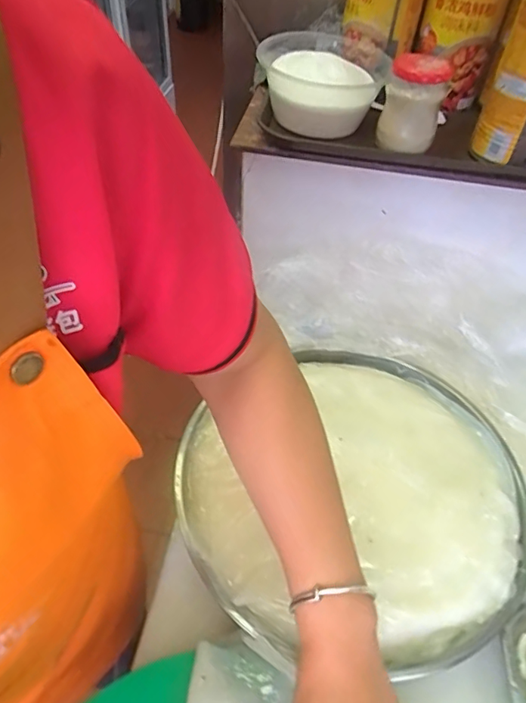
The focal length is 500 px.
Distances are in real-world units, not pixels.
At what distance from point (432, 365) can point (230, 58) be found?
0.544 meters

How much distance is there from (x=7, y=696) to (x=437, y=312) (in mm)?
639

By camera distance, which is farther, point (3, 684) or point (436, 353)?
point (436, 353)

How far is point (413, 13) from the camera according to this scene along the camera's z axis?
0.610 m

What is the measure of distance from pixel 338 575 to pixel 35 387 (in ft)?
0.863

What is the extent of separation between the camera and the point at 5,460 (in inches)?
8.02

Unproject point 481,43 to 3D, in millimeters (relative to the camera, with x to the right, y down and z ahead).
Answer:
(267, -376, 609)

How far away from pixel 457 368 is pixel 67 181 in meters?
0.624

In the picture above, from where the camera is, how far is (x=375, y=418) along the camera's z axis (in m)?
0.651

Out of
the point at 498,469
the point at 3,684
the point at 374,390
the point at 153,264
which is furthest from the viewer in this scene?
the point at 374,390

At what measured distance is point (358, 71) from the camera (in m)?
0.603

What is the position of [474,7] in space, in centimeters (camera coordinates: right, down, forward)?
(24.7, -40.2, 58.3)

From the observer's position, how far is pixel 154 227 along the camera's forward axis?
234 millimetres

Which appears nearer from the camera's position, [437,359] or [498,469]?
[498,469]

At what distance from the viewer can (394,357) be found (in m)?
0.721

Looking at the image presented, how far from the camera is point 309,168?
2.031 ft

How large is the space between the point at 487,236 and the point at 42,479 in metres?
0.609

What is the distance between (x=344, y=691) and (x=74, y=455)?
0.249m

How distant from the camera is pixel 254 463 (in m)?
0.383

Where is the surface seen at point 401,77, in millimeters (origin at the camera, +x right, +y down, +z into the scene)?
(145, -286, 520)

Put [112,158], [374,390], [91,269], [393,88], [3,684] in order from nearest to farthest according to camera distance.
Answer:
[112,158] < [91,269] < [3,684] < [393,88] < [374,390]

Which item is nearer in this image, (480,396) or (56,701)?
(56,701)

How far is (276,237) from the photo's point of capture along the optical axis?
0.685 m
